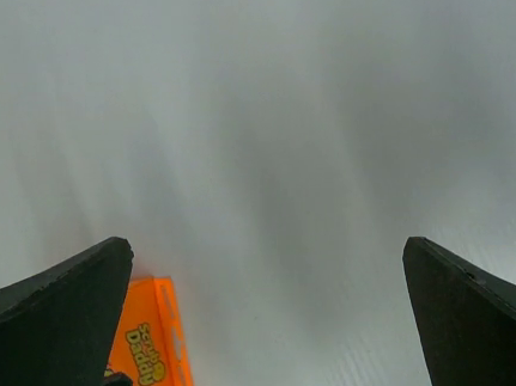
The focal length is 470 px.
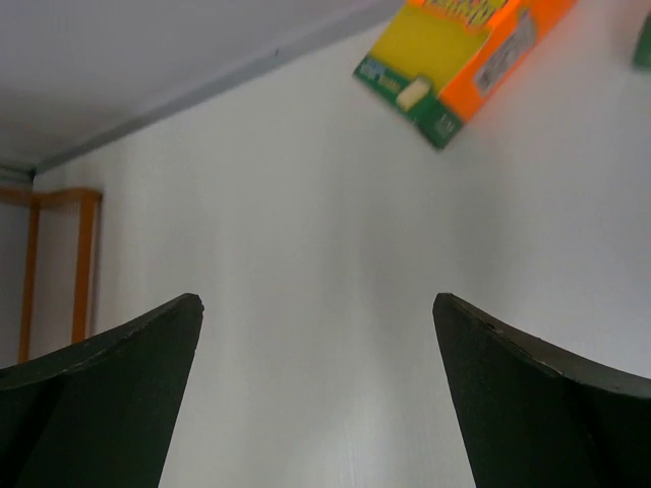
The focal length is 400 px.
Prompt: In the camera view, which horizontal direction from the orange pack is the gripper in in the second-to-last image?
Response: Right

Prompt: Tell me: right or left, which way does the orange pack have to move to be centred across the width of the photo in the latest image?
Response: Left

